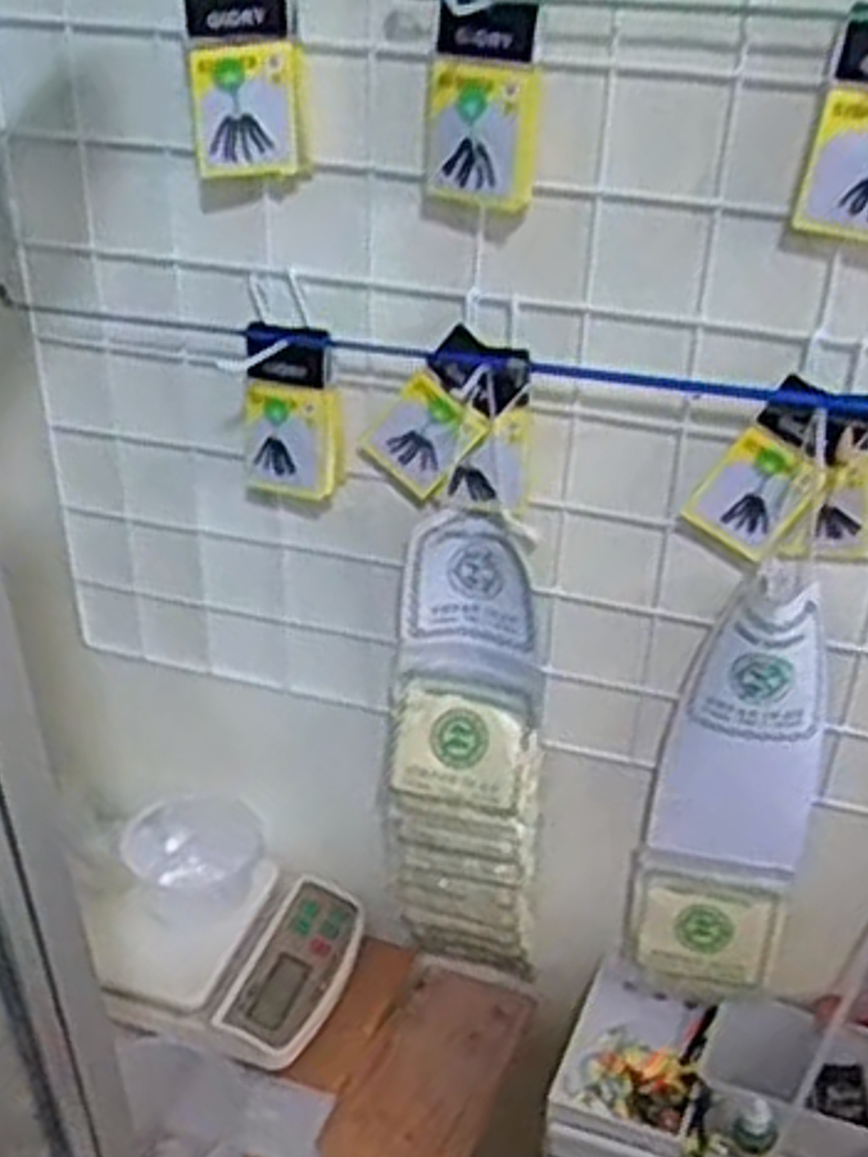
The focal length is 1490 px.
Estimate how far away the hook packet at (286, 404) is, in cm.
84.7
